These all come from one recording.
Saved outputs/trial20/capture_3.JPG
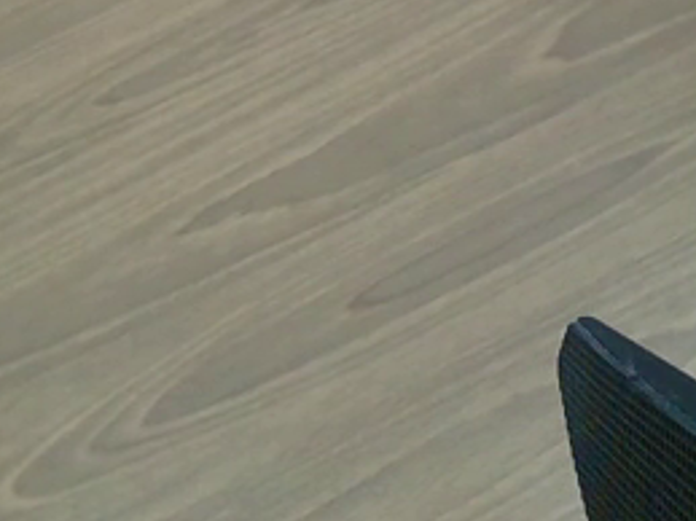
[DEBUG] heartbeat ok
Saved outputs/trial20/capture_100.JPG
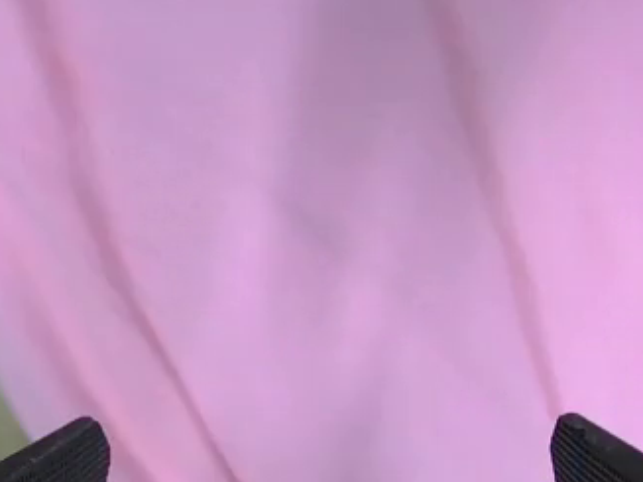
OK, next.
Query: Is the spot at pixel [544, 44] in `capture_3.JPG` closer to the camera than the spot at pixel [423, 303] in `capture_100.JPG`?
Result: nope
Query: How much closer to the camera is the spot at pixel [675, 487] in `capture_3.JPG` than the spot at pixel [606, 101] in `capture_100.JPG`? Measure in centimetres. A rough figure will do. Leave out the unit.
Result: 14
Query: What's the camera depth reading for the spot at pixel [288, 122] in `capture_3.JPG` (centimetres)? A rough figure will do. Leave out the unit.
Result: 49
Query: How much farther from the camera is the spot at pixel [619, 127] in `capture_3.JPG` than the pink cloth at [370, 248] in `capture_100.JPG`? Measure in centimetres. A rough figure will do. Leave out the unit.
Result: 22
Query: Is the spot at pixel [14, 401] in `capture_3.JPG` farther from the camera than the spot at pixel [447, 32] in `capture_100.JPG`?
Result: yep
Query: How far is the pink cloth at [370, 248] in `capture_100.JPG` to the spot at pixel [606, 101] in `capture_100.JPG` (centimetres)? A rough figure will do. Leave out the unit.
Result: 9
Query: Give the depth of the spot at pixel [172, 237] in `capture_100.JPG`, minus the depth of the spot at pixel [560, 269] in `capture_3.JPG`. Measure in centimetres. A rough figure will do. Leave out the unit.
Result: -19
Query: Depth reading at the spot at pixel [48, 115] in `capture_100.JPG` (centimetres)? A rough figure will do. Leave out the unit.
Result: 24
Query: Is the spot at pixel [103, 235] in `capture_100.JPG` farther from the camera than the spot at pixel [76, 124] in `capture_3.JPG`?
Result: nope
